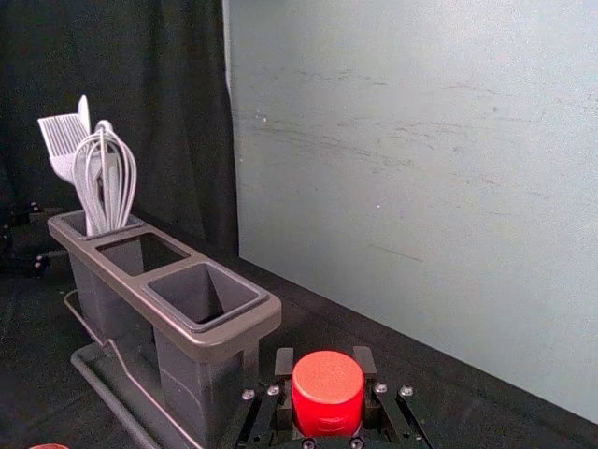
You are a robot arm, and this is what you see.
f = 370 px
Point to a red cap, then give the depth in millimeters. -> (327,385), 131 mm
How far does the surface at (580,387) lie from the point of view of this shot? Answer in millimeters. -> 612 mm from the camera.
